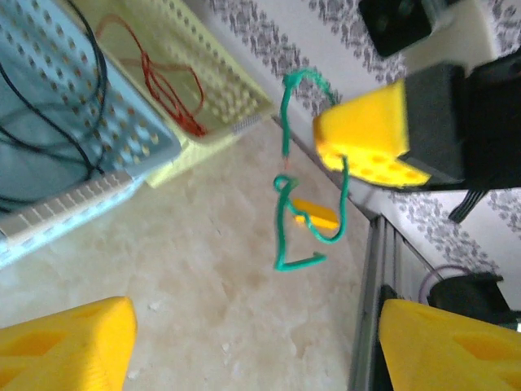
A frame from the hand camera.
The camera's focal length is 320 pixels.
* **the blue basket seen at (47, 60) left/right of gripper:** Left
* **the blue basket along-axis distance ahead of gripper:** 235 millimetres
